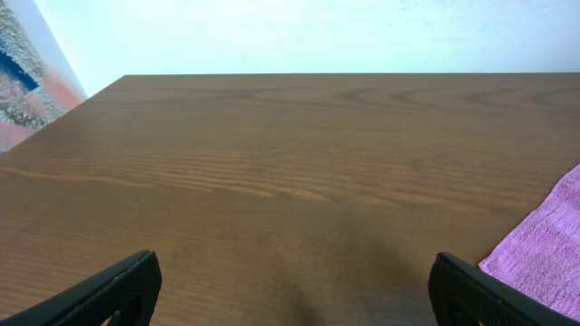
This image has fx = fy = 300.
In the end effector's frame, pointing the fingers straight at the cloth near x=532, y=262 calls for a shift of 8.1 in to the right and 4.4 in down.
